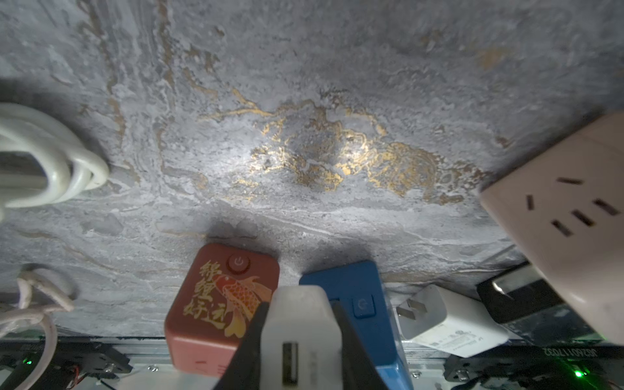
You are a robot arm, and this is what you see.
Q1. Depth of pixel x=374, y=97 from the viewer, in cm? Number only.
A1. 9.7

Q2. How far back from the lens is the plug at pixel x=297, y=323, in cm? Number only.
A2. 6.9

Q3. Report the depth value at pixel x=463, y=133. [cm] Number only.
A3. 10.3

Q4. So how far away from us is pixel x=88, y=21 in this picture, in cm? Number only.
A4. 8.6

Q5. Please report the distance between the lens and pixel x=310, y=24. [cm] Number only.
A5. 8.4

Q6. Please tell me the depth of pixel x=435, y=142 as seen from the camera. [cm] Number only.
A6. 10.6

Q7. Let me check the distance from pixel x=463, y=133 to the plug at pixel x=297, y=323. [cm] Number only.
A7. 10.6

